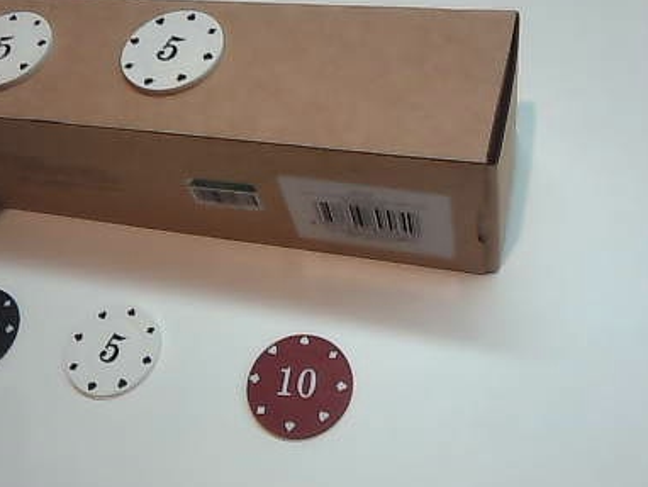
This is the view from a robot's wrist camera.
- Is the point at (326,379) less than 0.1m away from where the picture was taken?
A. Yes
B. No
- B
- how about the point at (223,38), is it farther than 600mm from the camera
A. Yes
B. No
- B
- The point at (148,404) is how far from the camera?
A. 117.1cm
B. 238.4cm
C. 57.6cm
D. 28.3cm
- D
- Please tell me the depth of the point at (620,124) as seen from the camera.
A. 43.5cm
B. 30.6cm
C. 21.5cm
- B
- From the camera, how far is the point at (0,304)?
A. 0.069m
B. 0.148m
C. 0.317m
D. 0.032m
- C
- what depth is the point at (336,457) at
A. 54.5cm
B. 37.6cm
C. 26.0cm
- C
